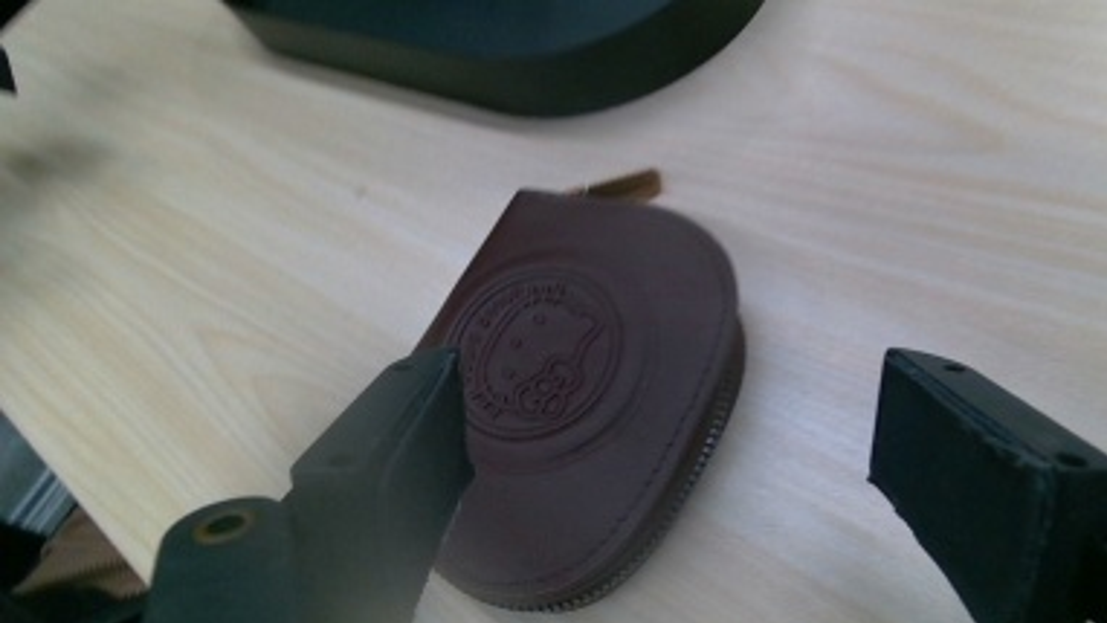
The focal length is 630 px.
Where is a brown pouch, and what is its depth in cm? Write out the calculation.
Location: (586, 317)
Edge pixels: (458, 583), (672, 215)
Apparent span = sqrt((672 - 458)**2 + (583 - 215)**2) = 426 px
Real span ~ 10.6 cm
Depth = focal length * real span / apparent span = 630 * 10.6 / 426 = 15.7 cm
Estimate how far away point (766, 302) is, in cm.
18.0
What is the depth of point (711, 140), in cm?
20.8
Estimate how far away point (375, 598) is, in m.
0.070
